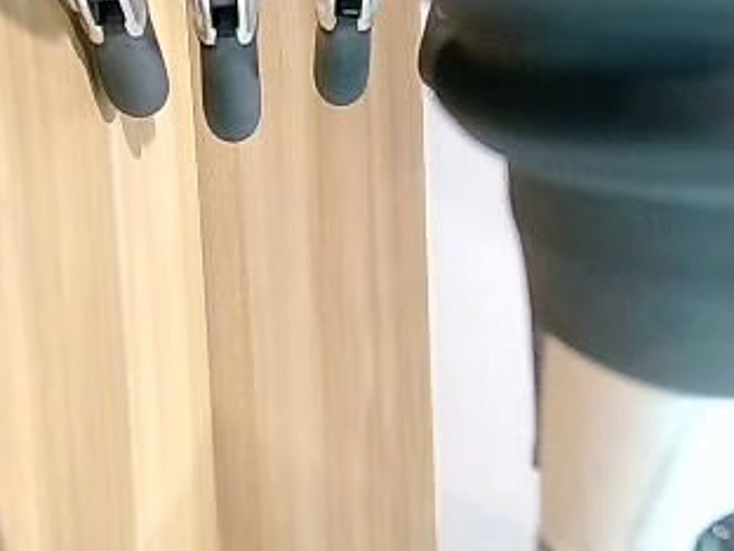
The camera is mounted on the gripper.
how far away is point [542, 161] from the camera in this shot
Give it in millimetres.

approximately 56 mm

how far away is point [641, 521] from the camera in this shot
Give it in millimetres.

approximately 71 mm

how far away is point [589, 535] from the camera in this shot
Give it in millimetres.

approximately 75 mm

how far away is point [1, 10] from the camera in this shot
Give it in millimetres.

approximately 87 mm

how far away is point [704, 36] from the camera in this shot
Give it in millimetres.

approximately 50 mm

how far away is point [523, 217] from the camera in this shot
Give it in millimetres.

approximately 65 mm

